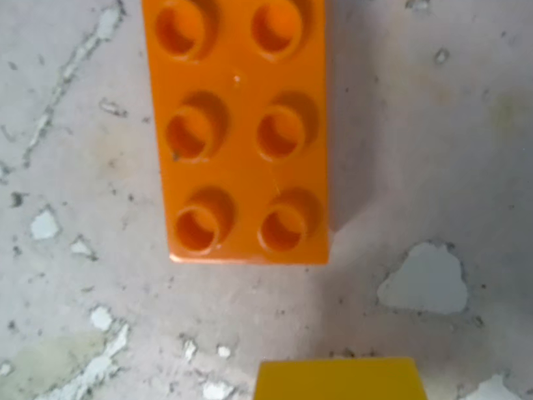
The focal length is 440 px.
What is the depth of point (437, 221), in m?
0.103
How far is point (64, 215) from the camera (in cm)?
11.0
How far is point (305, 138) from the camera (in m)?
0.078
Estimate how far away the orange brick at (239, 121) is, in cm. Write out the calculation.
True size ≈ 3.2 cm
Opposite edges: (154, 123), (325, 119)
Size in the image = √((325 − 154)² + (123 − 119)²) = 171 px
Distance from the camera = focal length × true size / size in the image = 440 × 3.2 / 171 = 8.2 cm
